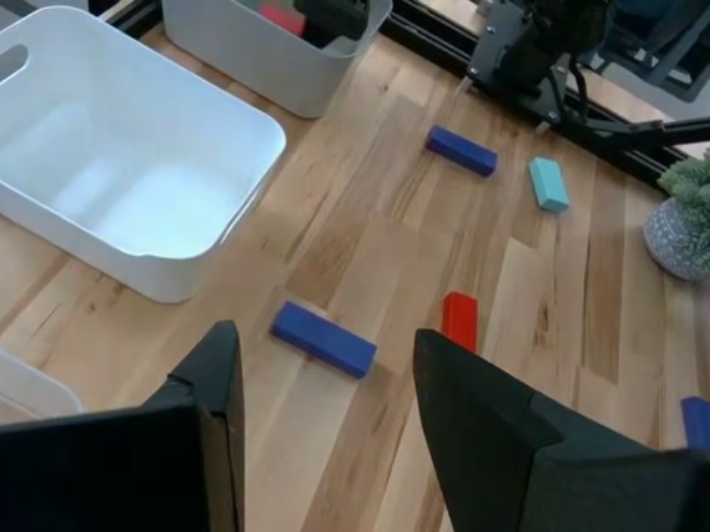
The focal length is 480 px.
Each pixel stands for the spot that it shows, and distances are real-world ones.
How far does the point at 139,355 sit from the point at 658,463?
0.318 m

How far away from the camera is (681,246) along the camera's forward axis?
50.2cm

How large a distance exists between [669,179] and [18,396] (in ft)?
1.934

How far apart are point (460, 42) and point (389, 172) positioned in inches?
10.02

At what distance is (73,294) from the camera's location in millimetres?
310

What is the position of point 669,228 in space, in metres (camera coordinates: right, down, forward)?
(0.326, -0.039, 0.516)

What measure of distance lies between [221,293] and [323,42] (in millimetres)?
251

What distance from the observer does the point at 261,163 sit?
36.1cm

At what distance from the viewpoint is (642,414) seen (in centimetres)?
43.5

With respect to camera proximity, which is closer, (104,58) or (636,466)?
(636,466)

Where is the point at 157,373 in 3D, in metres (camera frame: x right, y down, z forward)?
(-0.130, 0.071, 0.306)

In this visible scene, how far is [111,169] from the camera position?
362mm

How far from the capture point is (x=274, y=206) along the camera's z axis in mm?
405

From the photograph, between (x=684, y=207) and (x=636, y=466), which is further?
(x=684, y=207)

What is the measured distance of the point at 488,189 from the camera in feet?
1.676

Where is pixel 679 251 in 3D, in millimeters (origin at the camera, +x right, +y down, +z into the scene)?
(331, -14, 508)

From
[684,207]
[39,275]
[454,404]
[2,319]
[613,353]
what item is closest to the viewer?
[454,404]

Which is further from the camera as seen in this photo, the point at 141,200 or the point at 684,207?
the point at 684,207

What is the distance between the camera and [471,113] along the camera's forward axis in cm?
56.8

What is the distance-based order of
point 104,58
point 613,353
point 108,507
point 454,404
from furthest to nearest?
point 613,353 → point 104,58 → point 454,404 → point 108,507

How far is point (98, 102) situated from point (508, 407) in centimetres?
41.1

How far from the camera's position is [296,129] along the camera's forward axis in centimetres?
45.8

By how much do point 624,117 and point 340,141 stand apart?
43.6 cm
